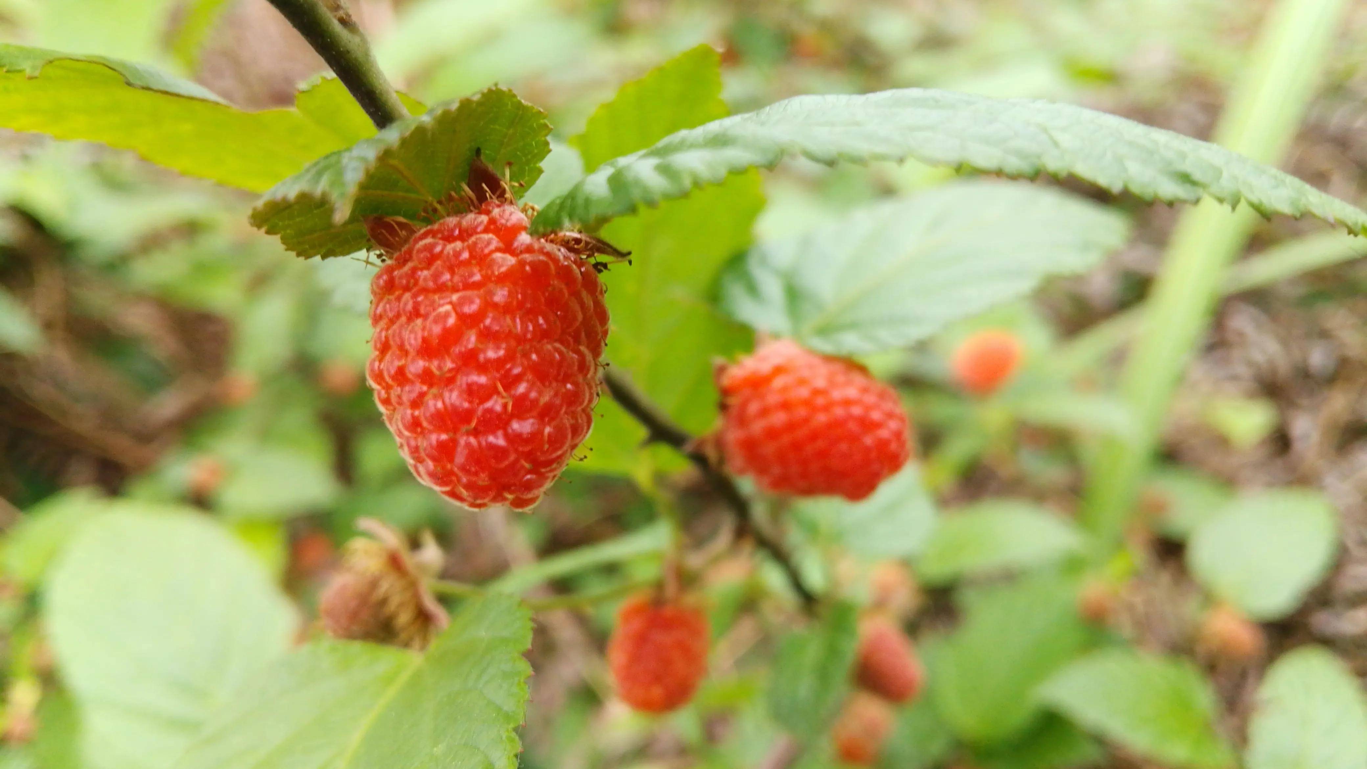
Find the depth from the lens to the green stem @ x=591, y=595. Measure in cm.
9.8 centimeters
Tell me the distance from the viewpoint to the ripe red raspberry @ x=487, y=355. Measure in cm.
6.4 centimeters
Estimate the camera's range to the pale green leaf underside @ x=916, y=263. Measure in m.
0.098 meters
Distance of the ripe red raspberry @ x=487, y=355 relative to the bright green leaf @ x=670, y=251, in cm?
3.0 centimeters
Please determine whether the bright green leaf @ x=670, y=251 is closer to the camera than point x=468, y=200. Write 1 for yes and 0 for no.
0
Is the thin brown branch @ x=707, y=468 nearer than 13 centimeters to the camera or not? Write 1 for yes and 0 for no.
1
